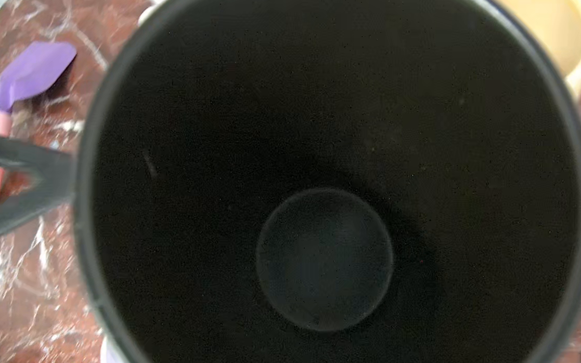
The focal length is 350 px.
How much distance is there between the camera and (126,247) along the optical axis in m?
0.066

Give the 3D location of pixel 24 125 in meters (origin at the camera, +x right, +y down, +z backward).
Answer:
(-0.287, -0.055, -0.418)

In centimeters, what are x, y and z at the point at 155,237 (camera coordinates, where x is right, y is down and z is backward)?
(-2.8, 1.1, -7.7)

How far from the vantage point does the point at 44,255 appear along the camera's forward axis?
35.6cm

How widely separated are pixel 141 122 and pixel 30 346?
1.170 feet

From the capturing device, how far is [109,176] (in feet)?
0.213

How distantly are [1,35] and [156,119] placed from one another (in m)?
0.536

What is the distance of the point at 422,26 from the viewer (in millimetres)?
80

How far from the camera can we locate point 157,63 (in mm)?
72

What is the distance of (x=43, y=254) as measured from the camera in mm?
356

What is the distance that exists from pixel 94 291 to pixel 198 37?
49mm

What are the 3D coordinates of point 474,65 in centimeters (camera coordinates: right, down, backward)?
(4.1, -2.4, -7.7)

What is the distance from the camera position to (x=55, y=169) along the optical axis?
5.68 inches

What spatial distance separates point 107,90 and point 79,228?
2.3 centimetres

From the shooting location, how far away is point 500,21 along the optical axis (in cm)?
6.7

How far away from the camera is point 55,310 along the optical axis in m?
0.332

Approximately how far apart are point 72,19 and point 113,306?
0.506m

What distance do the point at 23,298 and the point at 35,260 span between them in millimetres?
34
